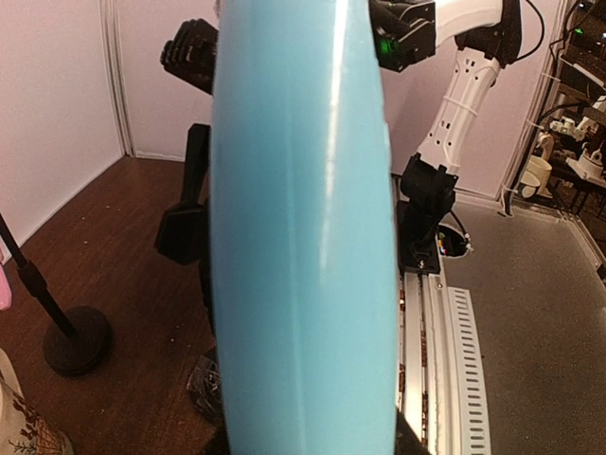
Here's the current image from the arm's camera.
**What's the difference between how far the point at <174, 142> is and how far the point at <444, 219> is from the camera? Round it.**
~7 inches

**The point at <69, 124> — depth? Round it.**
~22 inches

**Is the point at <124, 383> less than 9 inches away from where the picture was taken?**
no

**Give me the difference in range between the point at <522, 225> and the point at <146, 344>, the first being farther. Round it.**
~11 inches

